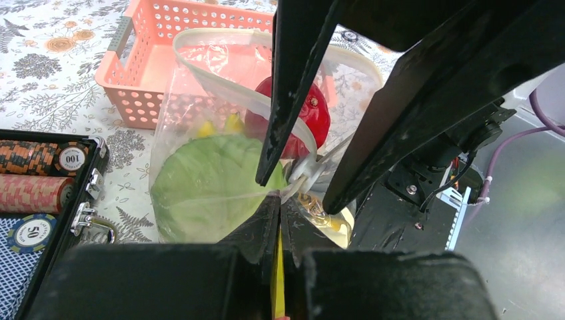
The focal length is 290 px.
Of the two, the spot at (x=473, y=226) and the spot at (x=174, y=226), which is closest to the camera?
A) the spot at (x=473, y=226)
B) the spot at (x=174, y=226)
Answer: B) the spot at (x=174, y=226)
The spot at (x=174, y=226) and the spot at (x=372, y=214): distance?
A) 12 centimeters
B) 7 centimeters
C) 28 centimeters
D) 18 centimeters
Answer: C) 28 centimeters
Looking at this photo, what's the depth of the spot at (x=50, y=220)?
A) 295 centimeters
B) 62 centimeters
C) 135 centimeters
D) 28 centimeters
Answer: D) 28 centimeters
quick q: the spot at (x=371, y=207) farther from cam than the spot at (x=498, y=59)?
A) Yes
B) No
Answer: A) Yes
